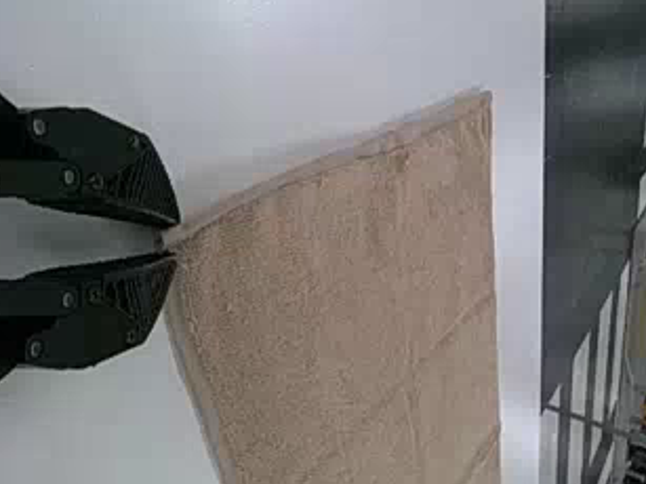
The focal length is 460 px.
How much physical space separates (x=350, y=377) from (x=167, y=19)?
0.249 m

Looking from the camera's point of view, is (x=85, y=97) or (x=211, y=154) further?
(x=211, y=154)

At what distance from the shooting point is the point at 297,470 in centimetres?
30.2

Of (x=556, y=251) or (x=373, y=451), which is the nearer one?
(x=373, y=451)

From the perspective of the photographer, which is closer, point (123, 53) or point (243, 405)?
point (123, 53)

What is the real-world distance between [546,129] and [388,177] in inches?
121.40

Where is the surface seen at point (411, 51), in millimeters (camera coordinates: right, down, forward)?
(64, -137, 325)

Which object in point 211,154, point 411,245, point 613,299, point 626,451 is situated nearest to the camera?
point 211,154

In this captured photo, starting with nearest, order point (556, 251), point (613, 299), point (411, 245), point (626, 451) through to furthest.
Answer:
point (411, 245) < point (556, 251) < point (613, 299) < point (626, 451)

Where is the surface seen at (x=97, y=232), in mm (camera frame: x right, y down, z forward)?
(-101, -4, 205)

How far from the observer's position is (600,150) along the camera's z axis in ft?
13.239

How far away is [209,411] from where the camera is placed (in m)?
0.249

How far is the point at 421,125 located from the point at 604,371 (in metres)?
6.269

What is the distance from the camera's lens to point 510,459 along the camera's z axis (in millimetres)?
613

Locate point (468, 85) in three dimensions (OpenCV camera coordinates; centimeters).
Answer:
(12.5, -13.5, 38.9)

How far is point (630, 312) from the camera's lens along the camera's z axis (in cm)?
609.5

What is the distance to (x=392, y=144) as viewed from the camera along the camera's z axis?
12.70 inches

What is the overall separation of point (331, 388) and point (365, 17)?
24.6cm

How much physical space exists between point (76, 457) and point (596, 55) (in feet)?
14.431

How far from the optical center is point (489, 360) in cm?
50.0

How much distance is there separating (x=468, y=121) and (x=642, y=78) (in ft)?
19.584

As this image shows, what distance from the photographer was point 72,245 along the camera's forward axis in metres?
0.198

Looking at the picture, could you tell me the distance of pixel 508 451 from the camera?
1.968 feet
